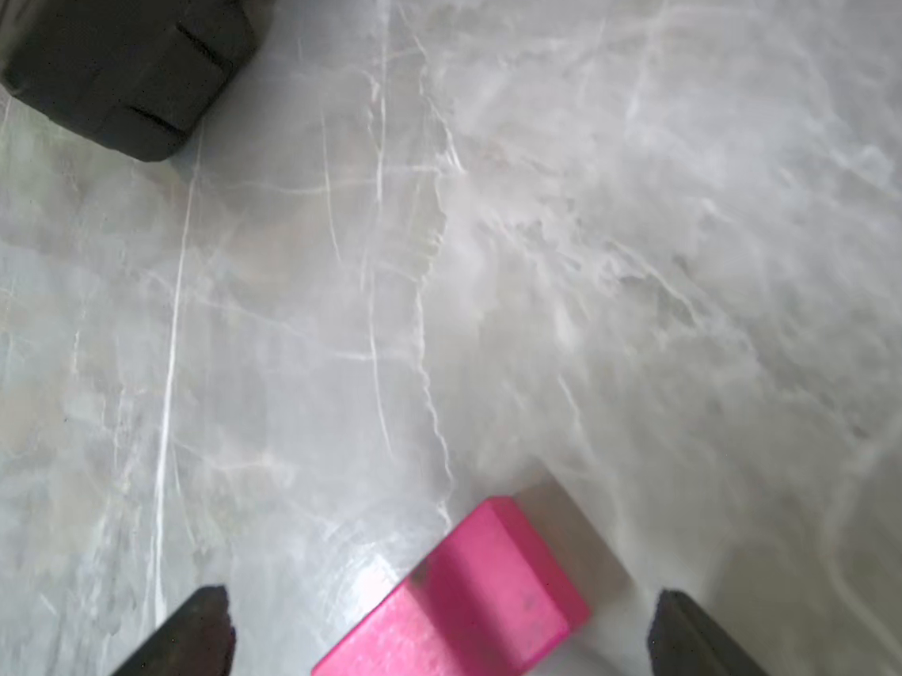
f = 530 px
Does the magenta block located at [451, 654] lie closer than 2 in to the tips of the claw?
[a] Yes [b] No
Answer:
[a] Yes
